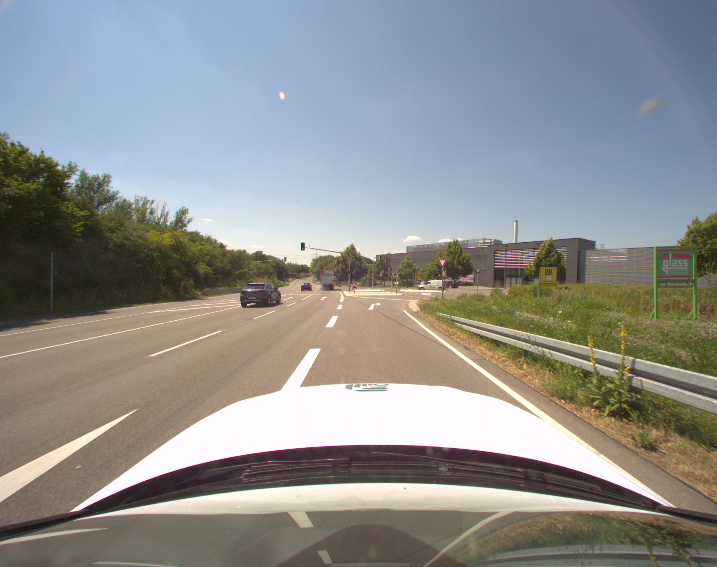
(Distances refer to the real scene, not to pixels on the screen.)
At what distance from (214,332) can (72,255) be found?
1765 cm

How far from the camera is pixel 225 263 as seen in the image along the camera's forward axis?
4586 centimetres

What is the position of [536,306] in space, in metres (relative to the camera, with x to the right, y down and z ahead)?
(11.35, 1.60, 17.62)

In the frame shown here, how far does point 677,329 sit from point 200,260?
4452cm

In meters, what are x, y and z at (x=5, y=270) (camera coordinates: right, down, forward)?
(-18.92, -0.59, 14.18)

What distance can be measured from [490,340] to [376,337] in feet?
9.24

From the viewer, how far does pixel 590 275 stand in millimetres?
56444

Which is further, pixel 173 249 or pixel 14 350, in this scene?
pixel 173 249

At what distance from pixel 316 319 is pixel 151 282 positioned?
79.3 ft

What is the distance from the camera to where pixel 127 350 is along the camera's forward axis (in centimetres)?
628

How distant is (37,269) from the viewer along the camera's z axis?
17187 millimetres

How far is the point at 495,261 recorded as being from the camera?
73194 millimetres

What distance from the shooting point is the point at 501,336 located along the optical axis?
18.7 feet

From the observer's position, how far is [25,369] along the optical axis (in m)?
4.86

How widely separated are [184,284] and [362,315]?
90.8 ft

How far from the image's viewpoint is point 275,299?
61.9 ft

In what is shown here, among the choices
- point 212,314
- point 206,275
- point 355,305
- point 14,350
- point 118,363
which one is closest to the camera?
point 118,363

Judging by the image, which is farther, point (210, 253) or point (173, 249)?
point (210, 253)

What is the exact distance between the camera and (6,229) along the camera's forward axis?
14.3 meters

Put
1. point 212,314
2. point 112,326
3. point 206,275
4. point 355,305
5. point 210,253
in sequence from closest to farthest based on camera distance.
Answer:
point 112,326 < point 212,314 < point 355,305 < point 206,275 < point 210,253

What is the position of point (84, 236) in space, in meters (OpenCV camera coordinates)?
(-19.93, -3.22, 19.17)

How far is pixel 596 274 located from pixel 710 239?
2467cm
